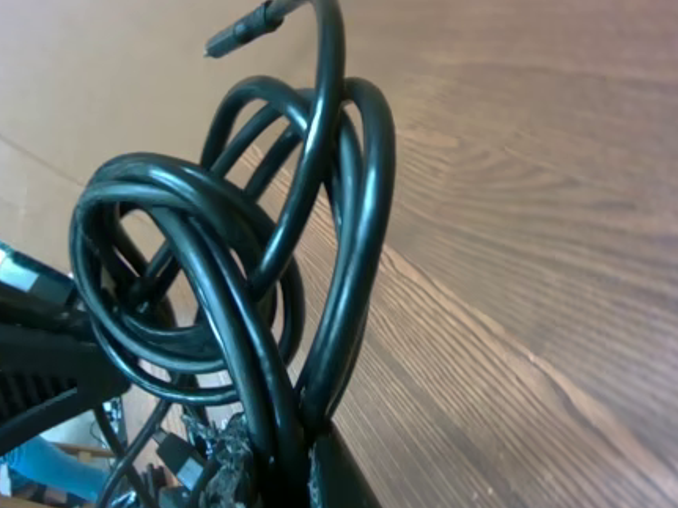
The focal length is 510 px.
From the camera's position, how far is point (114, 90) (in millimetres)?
772

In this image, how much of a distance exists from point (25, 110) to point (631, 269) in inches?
31.20

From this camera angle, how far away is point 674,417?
281 millimetres

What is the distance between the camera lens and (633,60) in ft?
1.337

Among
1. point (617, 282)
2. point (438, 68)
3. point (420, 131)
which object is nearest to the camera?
point (617, 282)

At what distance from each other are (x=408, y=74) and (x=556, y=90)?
21.5cm

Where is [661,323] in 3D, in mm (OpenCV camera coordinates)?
(185, 40, 307)

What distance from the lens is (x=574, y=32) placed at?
464mm

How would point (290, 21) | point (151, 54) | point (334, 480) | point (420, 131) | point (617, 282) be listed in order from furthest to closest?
1. point (290, 21)
2. point (151, 54)
3. point (420, 131)
4. point (617, 282)
5. point (334, 480)

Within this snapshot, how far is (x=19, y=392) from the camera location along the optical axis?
14.6 centimetres

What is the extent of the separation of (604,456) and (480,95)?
0.345 m

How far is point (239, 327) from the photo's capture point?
0.087m

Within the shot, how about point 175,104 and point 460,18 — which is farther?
point 175,104

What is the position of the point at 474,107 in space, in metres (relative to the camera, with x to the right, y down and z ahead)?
(0.131, -0.143, 0.509)

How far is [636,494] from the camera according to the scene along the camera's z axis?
0.905ft

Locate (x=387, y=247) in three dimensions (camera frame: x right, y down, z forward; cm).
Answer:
(4.6, -0.6, 49.7)

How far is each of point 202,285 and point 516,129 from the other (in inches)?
16.60

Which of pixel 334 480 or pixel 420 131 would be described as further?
pixel 420 131

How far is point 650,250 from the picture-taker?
331 millimetres

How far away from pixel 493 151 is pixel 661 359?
0.226 metres

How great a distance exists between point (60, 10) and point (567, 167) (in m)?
0.705

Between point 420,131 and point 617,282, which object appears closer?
point 617,282

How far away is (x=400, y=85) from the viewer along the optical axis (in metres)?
0.619
